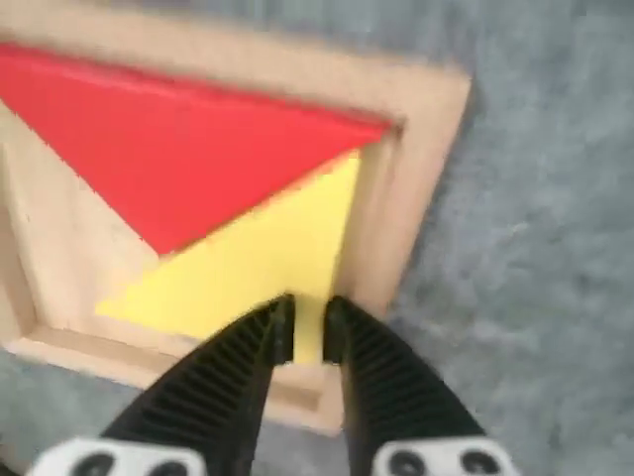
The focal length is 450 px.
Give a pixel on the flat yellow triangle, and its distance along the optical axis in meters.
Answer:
[249, 262], 0.128 meters

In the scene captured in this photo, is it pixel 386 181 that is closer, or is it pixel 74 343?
pixel 386 181

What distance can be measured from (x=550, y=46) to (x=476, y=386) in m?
0.100

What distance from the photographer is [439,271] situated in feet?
0.389

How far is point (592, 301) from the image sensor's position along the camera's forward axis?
0.116 m

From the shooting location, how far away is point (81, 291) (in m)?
0.152

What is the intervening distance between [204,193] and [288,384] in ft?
0.263

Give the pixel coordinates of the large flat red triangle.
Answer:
(189, 149)

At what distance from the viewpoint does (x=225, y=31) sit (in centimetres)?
9.2

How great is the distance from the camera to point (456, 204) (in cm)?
10.7

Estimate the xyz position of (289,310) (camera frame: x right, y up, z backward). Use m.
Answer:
(-0.006, -0.021, -0.120)

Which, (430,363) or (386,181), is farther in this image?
(430,363)

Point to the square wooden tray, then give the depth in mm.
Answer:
(431,169), 98 mm

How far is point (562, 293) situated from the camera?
116 mm

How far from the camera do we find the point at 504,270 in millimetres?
115

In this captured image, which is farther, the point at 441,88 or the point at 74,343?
the point at 74,343

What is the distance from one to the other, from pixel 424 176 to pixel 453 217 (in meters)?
0.016

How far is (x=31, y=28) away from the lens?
3.87 inches

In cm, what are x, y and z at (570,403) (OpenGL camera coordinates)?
(7.9, -5.2, -13.9)

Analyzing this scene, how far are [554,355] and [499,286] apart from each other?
0.101ft
